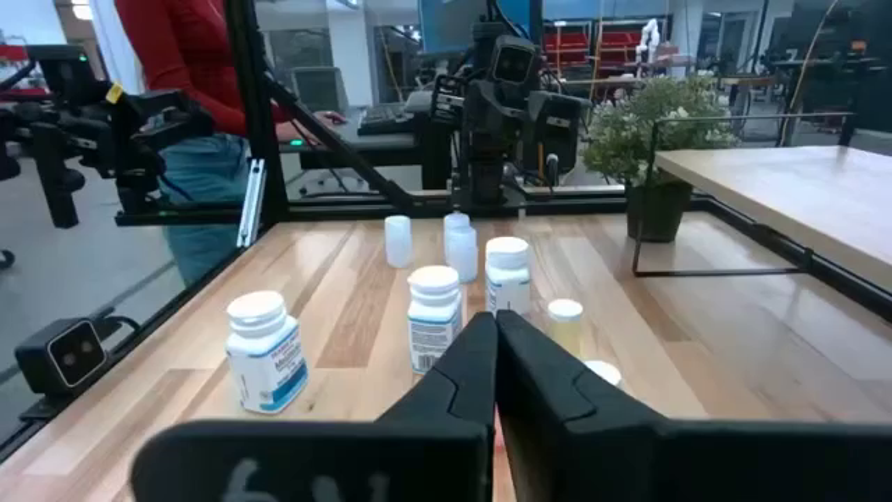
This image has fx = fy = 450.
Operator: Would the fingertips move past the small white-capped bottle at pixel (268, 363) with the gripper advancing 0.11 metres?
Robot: Nope.
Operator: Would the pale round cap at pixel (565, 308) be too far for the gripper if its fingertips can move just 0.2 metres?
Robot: Yep.
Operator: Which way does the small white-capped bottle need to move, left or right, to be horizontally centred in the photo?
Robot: right
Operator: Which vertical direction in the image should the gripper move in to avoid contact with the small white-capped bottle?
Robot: up
